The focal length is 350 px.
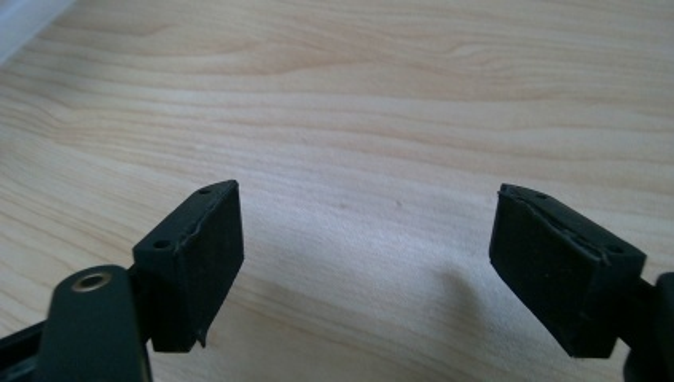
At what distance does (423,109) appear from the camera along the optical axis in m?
0.149

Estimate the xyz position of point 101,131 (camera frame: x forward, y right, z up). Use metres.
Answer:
(0.147, -0.101, 0.026)

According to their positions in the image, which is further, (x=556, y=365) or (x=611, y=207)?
(x=611, y=207)

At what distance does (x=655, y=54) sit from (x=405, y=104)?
124 mm

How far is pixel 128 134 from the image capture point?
0.146m

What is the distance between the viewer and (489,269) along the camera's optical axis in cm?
11.4

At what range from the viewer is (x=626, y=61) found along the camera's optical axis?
161 mm

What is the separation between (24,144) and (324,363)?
0.500 ft

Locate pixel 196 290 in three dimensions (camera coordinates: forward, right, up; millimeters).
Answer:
(69, -28, -20)

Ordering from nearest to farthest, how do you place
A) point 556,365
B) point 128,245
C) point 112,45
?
point 556,365 < point 128,245 < point 112,45

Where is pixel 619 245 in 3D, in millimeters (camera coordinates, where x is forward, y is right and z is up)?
(64, 53, -10)

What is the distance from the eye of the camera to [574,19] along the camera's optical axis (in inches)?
7.00

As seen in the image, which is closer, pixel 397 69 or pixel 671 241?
pixel 671 241

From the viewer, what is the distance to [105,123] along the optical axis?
15.0cm

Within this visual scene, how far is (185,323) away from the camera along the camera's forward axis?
0.219 feet

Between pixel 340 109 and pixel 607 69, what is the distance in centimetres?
12.6

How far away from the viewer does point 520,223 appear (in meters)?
0.082

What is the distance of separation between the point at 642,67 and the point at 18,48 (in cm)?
30.5

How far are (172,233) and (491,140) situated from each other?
0.402 feet

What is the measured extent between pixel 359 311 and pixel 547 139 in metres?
0.103

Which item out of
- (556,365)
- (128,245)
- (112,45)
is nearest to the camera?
(556,365)

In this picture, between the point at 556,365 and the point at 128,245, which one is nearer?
the point at 556,365

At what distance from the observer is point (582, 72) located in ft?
0.519
